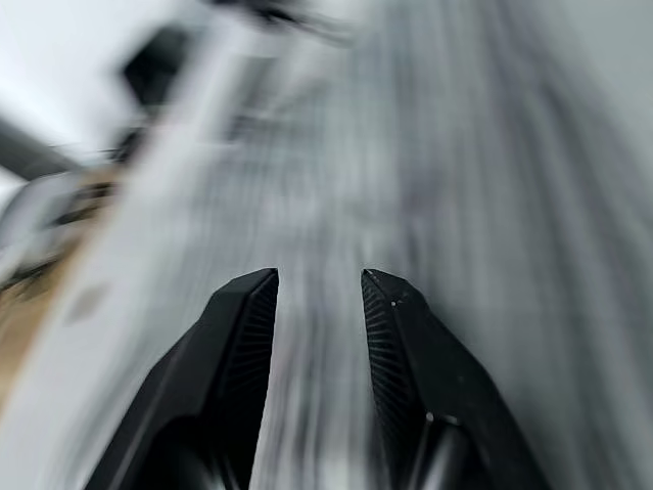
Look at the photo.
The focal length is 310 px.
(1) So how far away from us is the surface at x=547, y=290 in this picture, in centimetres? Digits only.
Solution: 9.4
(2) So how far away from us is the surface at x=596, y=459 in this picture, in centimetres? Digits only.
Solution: 6.8
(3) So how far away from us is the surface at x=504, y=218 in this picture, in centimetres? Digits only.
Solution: 11.6
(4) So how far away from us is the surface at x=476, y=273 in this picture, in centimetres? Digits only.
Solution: 11.0
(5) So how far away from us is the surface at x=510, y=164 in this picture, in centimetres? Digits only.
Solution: 12.7
